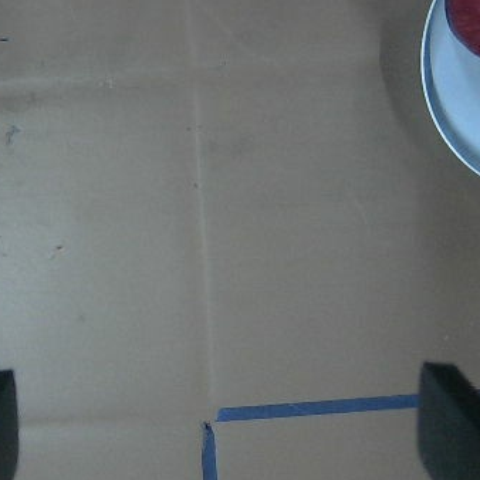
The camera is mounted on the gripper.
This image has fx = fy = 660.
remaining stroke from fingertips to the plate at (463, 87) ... 270 mm
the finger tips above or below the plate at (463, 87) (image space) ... Below
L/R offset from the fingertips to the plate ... Right by 178 mm
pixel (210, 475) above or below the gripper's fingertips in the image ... Below
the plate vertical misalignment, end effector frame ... Up by 65 mm
